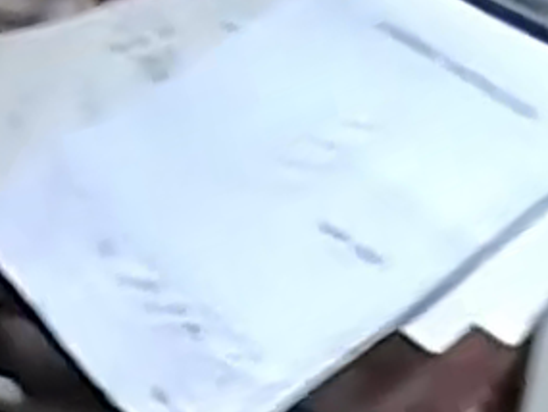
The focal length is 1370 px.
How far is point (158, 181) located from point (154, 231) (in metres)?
0.035

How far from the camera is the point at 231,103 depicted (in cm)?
69.9

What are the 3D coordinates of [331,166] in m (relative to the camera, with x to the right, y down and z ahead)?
(0.027, -0.018, 0.636)

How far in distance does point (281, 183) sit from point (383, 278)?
0.086m

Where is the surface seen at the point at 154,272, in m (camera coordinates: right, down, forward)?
(-0.053, 0.030, 0.611)

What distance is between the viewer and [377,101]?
668 millimetres

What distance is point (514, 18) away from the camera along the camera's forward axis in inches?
26.47

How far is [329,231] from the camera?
603mm

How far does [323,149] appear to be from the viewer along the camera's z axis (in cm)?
64.7

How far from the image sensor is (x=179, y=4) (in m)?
0.799

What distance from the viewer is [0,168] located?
2.273ft

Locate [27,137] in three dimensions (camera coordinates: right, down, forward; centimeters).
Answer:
(-12.8, -3.5, 71.4)

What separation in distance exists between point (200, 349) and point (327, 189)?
0.340 ft

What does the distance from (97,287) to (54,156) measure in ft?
0.353

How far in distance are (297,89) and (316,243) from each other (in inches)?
4.71

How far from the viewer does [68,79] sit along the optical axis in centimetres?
75.5

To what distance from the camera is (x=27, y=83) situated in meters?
0.761
